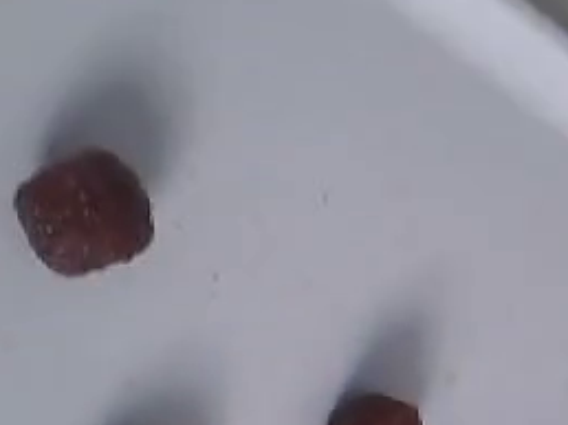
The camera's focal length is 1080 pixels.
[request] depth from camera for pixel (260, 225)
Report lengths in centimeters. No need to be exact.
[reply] 26 centimeters or so.
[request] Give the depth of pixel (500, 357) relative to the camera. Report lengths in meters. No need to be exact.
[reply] It's 0.28 meters away.
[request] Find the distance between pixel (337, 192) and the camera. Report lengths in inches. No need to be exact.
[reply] 11 inches or so.
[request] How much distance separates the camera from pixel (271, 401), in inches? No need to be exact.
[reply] 10 inches from the camera.
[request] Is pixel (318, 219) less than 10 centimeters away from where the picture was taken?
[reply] Nope
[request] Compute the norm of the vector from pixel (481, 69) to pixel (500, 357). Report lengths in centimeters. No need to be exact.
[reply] That's roughly 8 centimeters.
